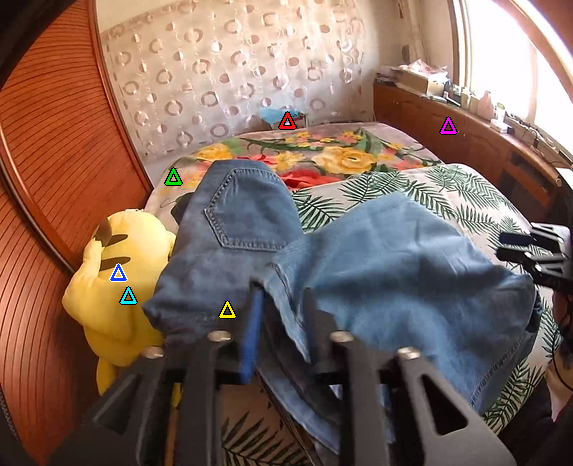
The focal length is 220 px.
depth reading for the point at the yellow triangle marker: 173 millimetres
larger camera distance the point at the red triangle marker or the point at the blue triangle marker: the point at the red triangle marker
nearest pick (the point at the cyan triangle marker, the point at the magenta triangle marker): the point at the cyan triangle marker
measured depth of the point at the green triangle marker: 974 millimetres
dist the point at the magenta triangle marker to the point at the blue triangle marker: 1914 millimetres
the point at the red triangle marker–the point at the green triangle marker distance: 1115 millimetres
